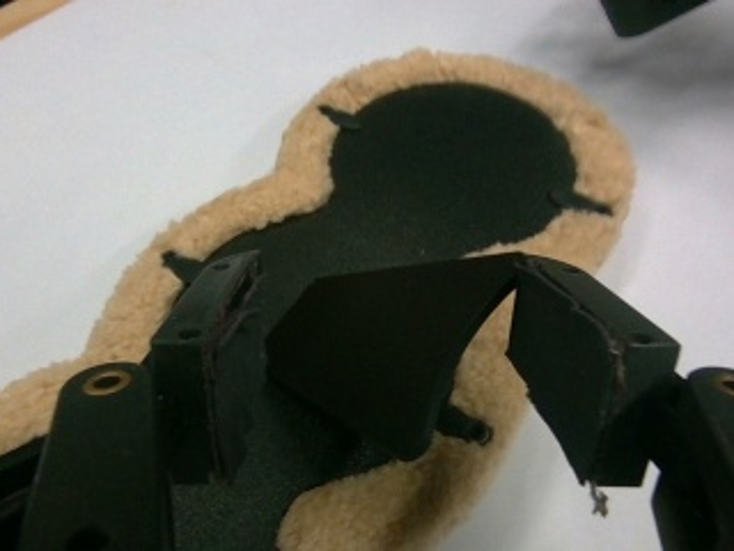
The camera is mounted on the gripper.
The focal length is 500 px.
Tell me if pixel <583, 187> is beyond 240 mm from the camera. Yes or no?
no

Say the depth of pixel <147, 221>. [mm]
210

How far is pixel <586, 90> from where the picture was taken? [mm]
245

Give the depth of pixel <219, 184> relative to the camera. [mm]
220

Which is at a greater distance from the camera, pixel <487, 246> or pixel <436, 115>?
pixel <436, 115>

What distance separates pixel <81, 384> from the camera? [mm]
66

